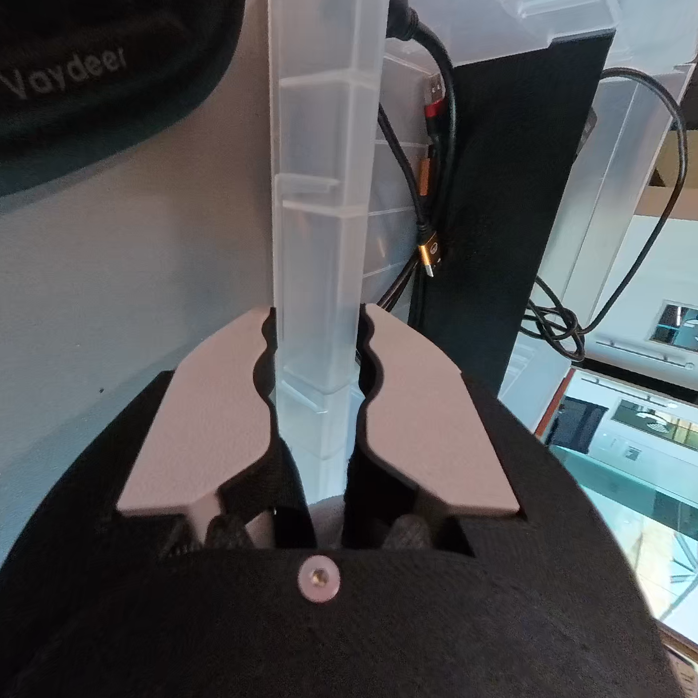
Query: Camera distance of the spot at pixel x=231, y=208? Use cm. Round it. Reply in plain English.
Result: The depth of the spot at pixel x=231, y=208 is 12 cm.
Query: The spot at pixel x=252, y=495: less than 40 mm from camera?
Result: No
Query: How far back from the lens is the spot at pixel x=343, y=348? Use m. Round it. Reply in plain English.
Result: The spot at pixel x=343, y=348 is at a depth of 0.12 m.
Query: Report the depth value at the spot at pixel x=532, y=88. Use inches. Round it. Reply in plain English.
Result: From the viewpoint of this photo, the spot at pixel x=532, y=88 is 7 in away.
